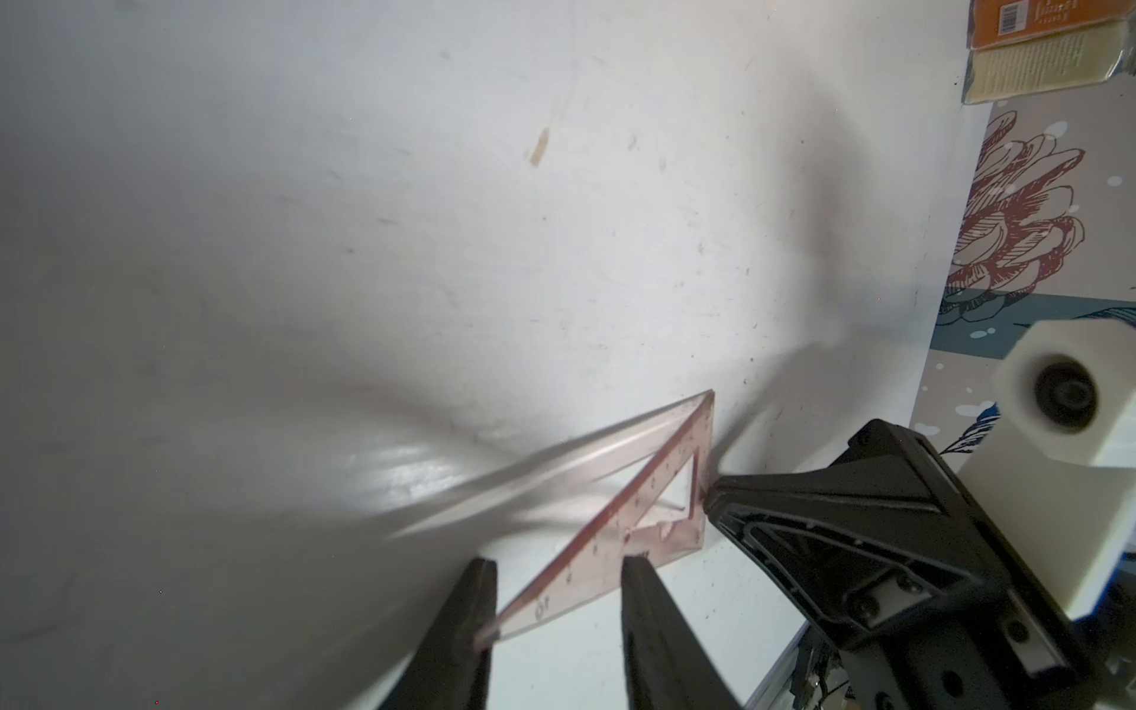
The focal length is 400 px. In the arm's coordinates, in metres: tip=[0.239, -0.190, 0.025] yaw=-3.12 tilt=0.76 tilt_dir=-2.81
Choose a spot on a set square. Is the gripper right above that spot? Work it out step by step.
Set square: pixel (652, 535)
Going straight down, the gripper lands at: (526, 540)
Offset right in the image ≈ 0.054 m
Offset up in the image ≈ -0.027 m
Image right, in the arm's axes = (cos(yaw), sin(yaw)) = (cos(-3.12), sin(-3.12)) = (-1.000, -0.022)
Image up, in the arm's axes = (-sin(yaw), cos(yaw)) = (0.022, -1.000)
Move = offset right × image right + offset up × image up = 0.054 × (-1.000, -0.022) + (-0.027) × (0.022, -1.000) = (-0.055, 0.026) m
Goal = tip + move = (0.239, -0.190) + (-0.055, 0.026) = (0.184, -0.164) m
Distance to move = √((-0.055)² + 0.026²) = 0.061 m
Lined up (within 0.02 m)? 0.061 ≥ 0.02, so no
